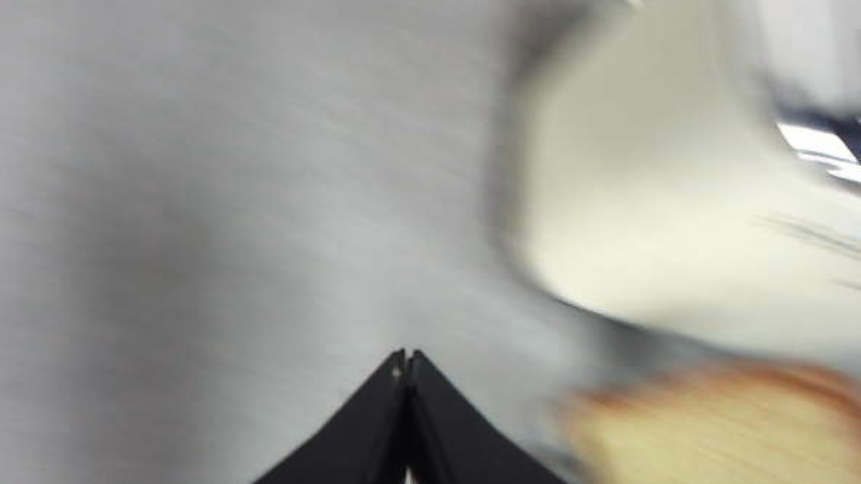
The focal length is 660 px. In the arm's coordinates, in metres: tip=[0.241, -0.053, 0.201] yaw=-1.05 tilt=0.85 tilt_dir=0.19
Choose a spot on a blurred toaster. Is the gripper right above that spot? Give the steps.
Blurred toaster: pixel (656, 195)
Spot straight below the gripper: (259, 480)
Error right in the picture ≈ 0.130 m
Error up in the picture ≈ 0.101 m
Picture right, in the arm's axes = (cos(yaw), sin(yaw)) = (cos(-1.05), sin(-1.05)) = (0.498, -0.867)
Picture up, in the arm's axes = (-sin(yaw), cos(yaw)) = (0.867, 0.498)
Move = error right × picture right + error up × picture up = 0.130 × (0.498, -0.867) + 0.101 × (0.867, 0.498) = (0.152, -0.062) m
New position = tip + move = (0.241, -0.053) + (0.152, -0.062) = (0.393, -0.115) m
Length of the move = √(0.152² + (-0.062)²) = 0.164 m
Lined up (within 0.02 m)? 0.164 ≥ 0.02, so no
